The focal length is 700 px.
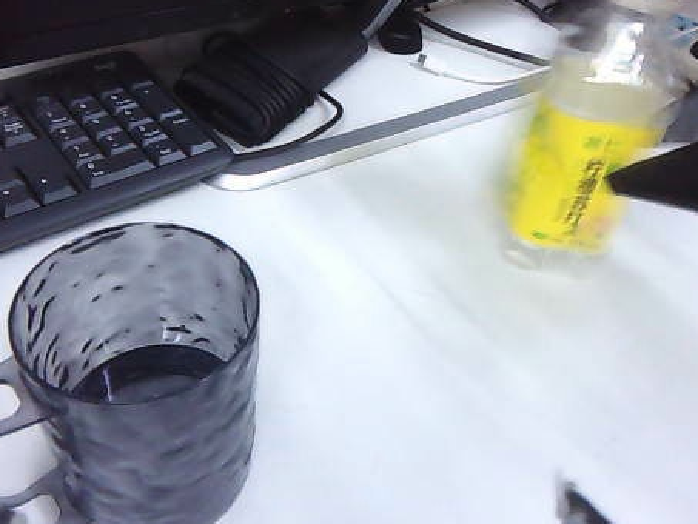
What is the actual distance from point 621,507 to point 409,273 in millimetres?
152

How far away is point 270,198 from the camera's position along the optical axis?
16.34 inches

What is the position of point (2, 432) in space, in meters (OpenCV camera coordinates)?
(-0.099, 0.049, 0.204)

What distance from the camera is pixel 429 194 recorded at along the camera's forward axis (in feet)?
1.416

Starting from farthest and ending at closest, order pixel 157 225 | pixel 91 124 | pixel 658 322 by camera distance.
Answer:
pixel 91 124, pixel 658 322, pixel 157 225

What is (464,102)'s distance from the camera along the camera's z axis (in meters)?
0.500

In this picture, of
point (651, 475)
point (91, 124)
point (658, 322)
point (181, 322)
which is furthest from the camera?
point (91, 124)

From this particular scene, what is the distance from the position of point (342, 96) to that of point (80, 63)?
0.573 feet

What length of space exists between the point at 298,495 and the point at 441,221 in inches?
7.49

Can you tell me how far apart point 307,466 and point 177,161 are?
0.192 meters

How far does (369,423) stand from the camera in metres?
0.313

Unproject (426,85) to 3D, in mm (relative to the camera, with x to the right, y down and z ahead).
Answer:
(58, -132, 520)

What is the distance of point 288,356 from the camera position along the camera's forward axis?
0.335 m

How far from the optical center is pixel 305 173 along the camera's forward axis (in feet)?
1.422

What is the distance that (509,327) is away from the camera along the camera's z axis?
1.183 feet

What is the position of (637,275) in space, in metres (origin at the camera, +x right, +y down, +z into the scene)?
(0.164, 0.007, 0.398)

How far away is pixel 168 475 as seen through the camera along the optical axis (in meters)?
0.235

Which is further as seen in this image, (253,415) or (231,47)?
(231,47)

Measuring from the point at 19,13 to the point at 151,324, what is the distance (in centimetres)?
16.9

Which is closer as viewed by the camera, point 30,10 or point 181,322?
point 181,322

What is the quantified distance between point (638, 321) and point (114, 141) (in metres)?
0.306

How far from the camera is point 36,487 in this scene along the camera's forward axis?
0.267 meters

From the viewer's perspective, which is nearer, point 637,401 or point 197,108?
point 637,401
